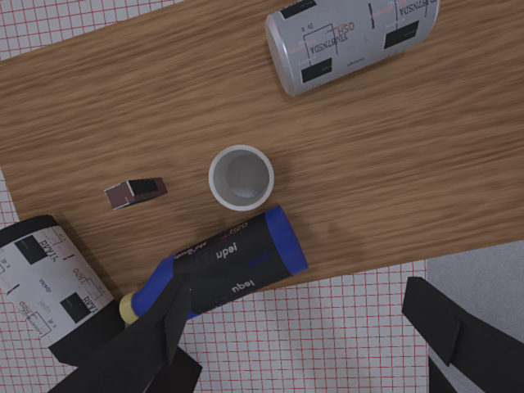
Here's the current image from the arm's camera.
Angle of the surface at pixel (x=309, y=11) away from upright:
69°
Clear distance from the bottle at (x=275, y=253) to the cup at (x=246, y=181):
0.009 m
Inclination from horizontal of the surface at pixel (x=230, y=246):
41°
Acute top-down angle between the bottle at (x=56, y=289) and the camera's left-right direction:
56°
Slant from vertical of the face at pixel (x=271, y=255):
86°
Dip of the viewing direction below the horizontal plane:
82°
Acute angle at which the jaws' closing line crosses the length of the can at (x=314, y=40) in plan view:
23°
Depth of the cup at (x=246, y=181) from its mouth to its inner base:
0.043 m
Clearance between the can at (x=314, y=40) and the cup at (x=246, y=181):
0.057 m
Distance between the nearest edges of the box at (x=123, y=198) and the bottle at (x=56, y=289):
0.090 m
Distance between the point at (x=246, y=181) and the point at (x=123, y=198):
0.116 m
